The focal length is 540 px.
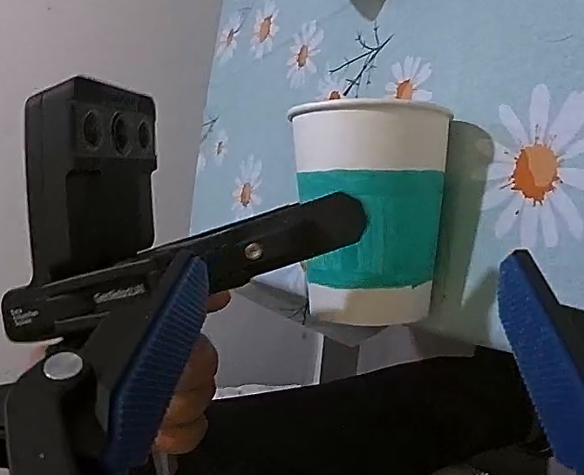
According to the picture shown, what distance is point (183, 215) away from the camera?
0.876 metres

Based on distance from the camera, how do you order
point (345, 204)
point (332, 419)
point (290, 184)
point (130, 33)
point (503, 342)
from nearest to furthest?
point (345, 204) < point (503, 342) < point (290, 184) < point (332, 419) < point (130, 33)

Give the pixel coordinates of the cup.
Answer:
[376, 209]

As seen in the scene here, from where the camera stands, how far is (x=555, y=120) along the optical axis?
0.603ft

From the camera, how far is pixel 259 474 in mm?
434

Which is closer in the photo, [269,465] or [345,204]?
[345,204]

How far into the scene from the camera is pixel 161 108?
33.38 inches

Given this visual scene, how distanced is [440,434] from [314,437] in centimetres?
14.3

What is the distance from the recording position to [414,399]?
1.729 feet

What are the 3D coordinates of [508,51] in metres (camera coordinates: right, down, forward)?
(0.094, -0.078, 0.207)

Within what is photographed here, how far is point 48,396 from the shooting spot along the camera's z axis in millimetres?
75

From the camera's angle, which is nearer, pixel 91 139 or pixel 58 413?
pixel 58 413

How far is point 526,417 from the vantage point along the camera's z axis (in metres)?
0.572

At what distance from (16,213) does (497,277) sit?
749 mm

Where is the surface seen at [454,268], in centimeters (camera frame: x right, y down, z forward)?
(7.1, 1.5, 23.0)

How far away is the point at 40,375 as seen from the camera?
0.079 metres

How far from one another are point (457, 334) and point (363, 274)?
5.3 cm

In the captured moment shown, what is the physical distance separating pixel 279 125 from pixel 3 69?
1.857 feet
